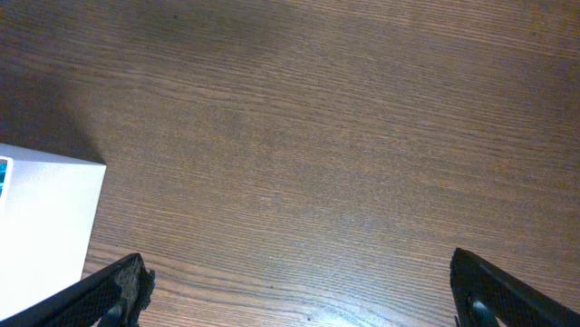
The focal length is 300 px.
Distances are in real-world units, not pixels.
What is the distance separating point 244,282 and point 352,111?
0.180 m

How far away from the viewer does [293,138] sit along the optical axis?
10.44 inches

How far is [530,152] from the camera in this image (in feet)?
0.896

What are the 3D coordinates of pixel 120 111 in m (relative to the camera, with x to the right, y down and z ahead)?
(-0.149, -0.046, 0.261)

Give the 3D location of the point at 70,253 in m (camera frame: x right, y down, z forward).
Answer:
(-0.172, 0.072, 0.230)

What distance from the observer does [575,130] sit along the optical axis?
27.6 centimetres

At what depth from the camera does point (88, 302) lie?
0.068 meters

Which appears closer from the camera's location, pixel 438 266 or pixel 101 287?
pixel 101 287

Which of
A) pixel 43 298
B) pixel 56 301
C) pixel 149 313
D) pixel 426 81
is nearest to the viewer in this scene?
pixel 56 301

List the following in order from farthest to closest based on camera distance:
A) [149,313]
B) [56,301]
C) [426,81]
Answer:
1. [426,81]
2. [149,313]
3. [56,301]

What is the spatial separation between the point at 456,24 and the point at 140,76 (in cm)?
30.0

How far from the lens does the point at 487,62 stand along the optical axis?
0.910 ft

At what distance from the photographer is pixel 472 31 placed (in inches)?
10.98

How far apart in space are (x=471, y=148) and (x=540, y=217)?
3.54 inches

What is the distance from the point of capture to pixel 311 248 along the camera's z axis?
0.259m

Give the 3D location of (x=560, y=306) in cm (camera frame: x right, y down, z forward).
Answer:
(5.7, 3.0, 6.1)

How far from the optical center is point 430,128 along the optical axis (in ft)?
0.888

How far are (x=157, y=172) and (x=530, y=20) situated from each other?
380 mm

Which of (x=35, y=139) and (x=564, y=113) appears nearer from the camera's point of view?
(x=35, y=139)

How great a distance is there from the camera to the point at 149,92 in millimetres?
263

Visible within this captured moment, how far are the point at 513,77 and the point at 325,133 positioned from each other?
7.44 inches

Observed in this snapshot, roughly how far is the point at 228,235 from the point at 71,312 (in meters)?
0.196

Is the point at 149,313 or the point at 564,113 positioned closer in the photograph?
the point at 149,313
